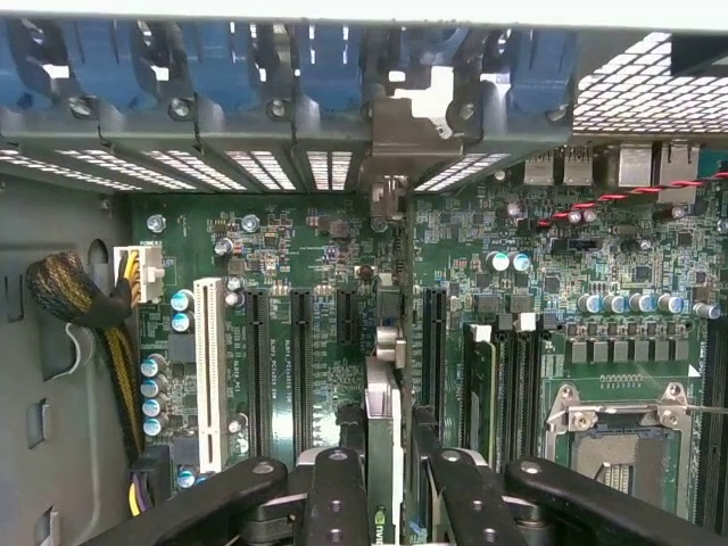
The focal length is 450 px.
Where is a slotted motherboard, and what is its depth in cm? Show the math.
Location: (554, 336)
Endpoints: (140, 338), (706, 350)
Size in pixels = sqrt((706 - 140)^2 + (350 - 338)^2) = 566 px
Real size ≈ 27.3 cm
Distance = focal length * real size / size in pixels = 450 * 27.3 / 566 = 21.7 cm
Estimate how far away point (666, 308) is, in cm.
21.2
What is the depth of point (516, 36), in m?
0.08
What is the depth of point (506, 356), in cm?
21.1
